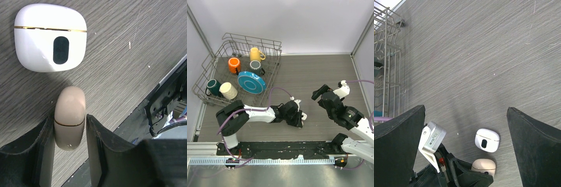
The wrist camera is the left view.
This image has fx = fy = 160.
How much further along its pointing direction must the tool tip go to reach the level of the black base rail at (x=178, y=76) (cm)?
10.8 cm

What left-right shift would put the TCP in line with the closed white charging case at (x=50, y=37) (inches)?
0.5 in left

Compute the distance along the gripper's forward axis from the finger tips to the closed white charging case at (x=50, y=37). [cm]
1.2 cm

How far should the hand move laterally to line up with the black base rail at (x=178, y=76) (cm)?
17.6 cm right

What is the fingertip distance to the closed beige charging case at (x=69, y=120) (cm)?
3.8 cm

